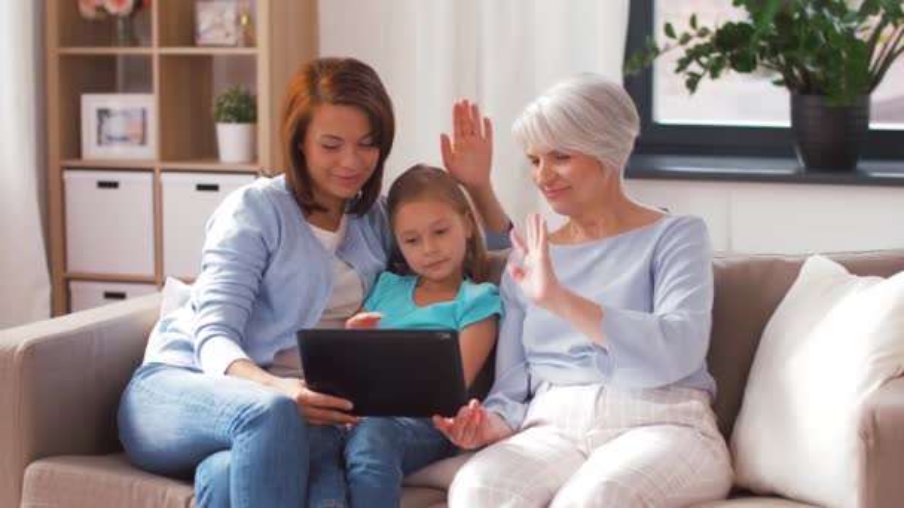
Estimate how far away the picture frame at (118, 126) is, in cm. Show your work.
Edges: (80, 126), (156, 126)
Actual size: about 21.4 cm
Size in pixels = 156 - 80 = 76 px
Focal length: about 1500 px
Depth = focal length * actual size / size in pixels = 1500 * 21.4 / 76 = 422.4 cm
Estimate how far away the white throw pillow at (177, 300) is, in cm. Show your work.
Edges: (175, 278), (160, 319)
Actual size: about 8.0 cm
Size in pixels = sqrt((175 - 160)^2 + (319 - 278)^2) = 44 px
Depth = focal length * actual size / size in pixels = 1500 * 8.0 / 44 = 272.7 cm
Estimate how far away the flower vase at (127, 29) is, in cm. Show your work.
Edges: (127, 15), (127, 46)
Actual size: about 8.9 cm
Size in pixels = 46 - 15 = 31 px
Depth = focal length * actual size / size in pixels = 1500 * 8.9 / 31 = 430.6 cm
